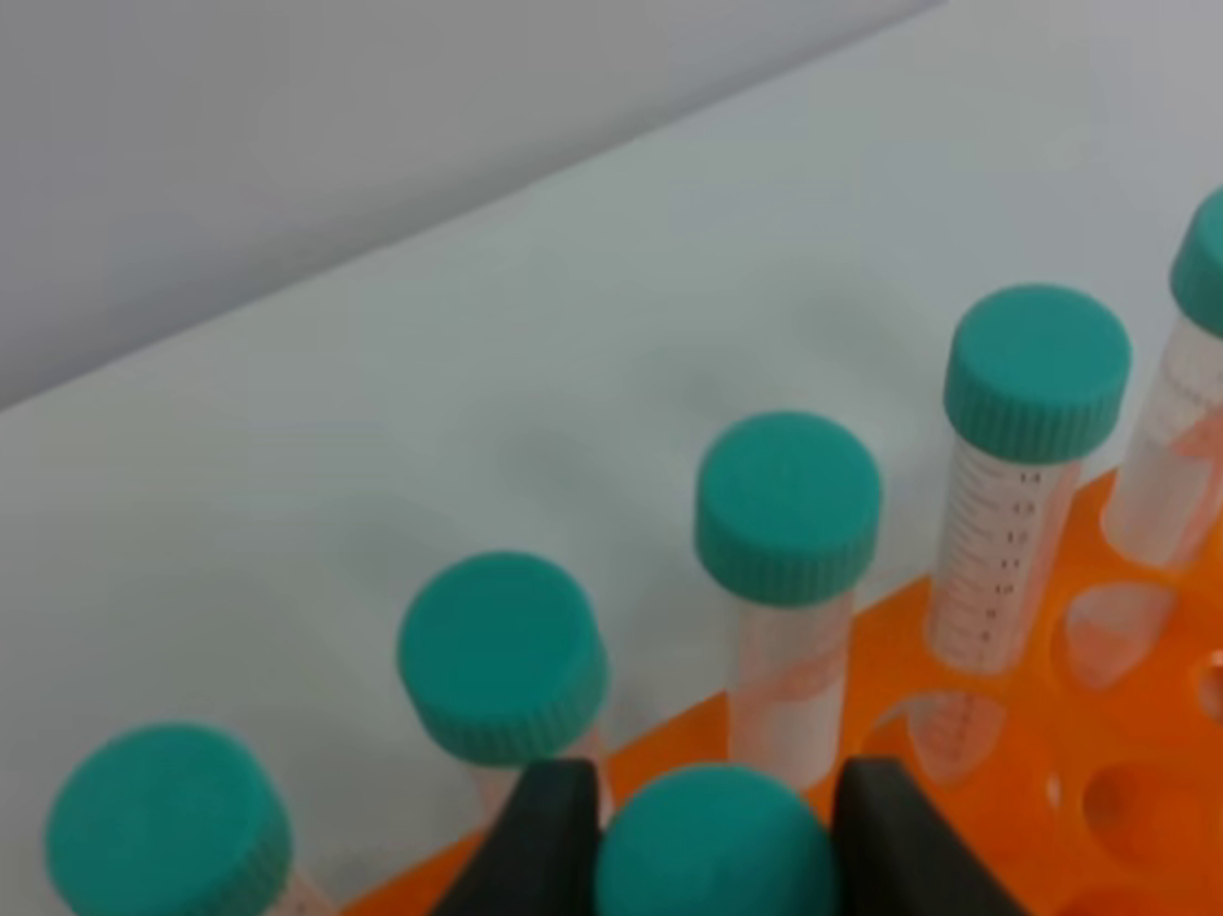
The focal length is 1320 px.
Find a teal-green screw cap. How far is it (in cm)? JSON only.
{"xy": [717, 892], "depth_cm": 10.5}
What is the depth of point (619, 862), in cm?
10.6
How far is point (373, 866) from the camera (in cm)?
26.4
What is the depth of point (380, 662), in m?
0.296
